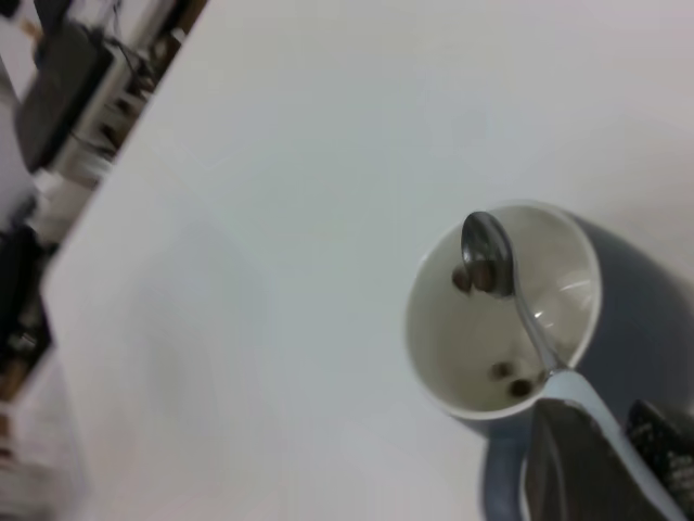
Q1. Please identify which of the point at x=360, y=379 and the point at x=144, y=459 is nearest the camera. Answer in a sentence.
A1. Between the point at x=360, y=379 and the point at x=144, y=459, the lens is nearest to the point at x=360, y=379.

Q2. What's the z-distance of the point at x=320, y=223 from the camera? Answer in a sentence.
A2. The estimated depth of the point at x=320, y=223 from the camera is 44.4 cm.

Q3. The point at x=231, y=287 vs the point at x=673, y=89, which is nearer the lens? Answer in a sentence.
A3. In the comparison between the point at x=231, y=287 and the point at x=673, y=89, the closer to the camera is the point at x=673, y=89.

Q4. Is the point at x=22, y=189 more in the foreground than the point at x=280, y=255? Reply YES or NO.
A4. NO

Q5. Distance between the point at x=320, y=223 and the point at x=673, y=89 please
Answer in a sentence.
A5. The vector from the point at x=320, y=223 to the point at x=673, y=89 has a length of 22.5 cm.

Q6. Tell me the distance between the point at x=280, y=255 and the point at x=22, y=189. Answer in a sentence.
A6. The estimated distance from the point at x=22, y=189 to the point at x=280, y=255 is 242.6 cm.

